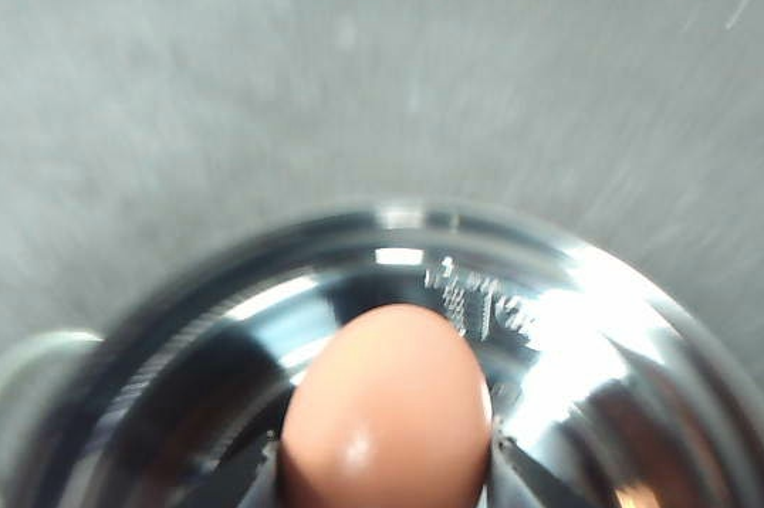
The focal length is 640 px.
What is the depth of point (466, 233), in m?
0.22
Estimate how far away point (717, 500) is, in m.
0.19
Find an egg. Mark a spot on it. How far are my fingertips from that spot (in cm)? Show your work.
Where the fingertips would meet: pixel (391, 449), depth ~ 13.4 cm
Egg: pixel (384, 450), depth ~ 11.1 cm
Ahead = object depth - fingertip depth = 11.1 - 13.4 = -2.3 cm
Right of the fingertips ~ -0.1 cm
Down from the fingertips ~ -0.4 cm
Total distance = sqrt(ahead**2 + right**2 + down**2) = sqrt((-2.3)**2 + (-0.1)**2 + (-0.4)**2) = 2.3 cm
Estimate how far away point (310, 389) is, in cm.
12.4
